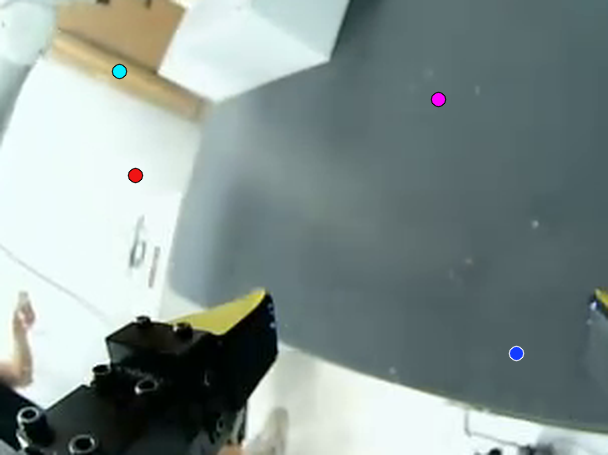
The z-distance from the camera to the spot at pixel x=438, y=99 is 14.6 inches.
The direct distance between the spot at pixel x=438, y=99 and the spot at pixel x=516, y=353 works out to 9.5 inches.
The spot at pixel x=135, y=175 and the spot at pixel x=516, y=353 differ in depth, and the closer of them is the spot at pixel x=516, y=353.
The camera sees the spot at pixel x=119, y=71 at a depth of 52.9 inches.
